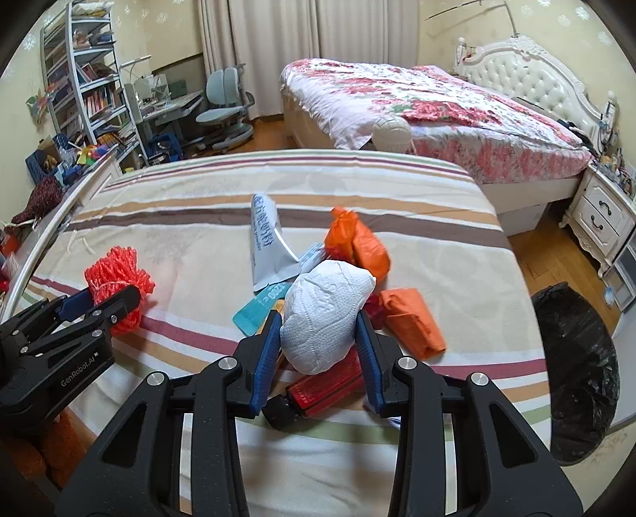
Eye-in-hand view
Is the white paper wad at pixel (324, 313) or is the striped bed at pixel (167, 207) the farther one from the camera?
the striped bed
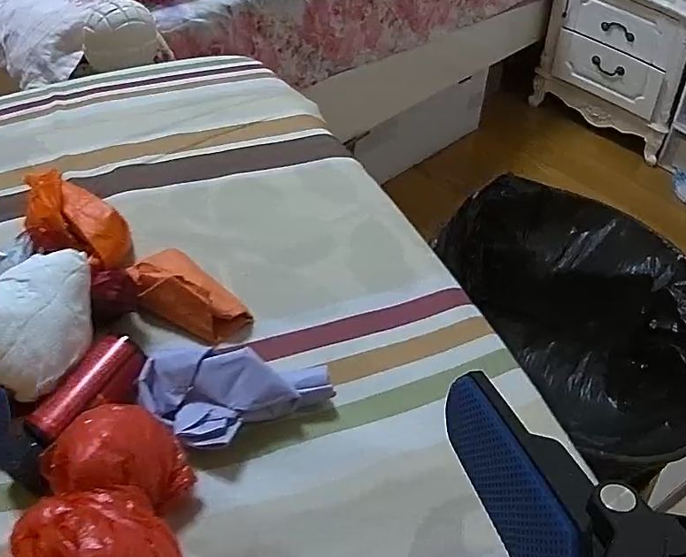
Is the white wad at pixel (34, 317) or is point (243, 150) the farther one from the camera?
point (243, 150)
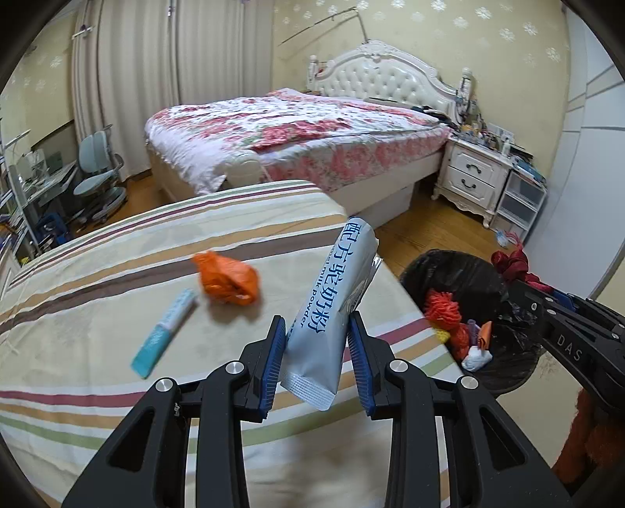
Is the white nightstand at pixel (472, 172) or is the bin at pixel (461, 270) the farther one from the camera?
the white nightstand
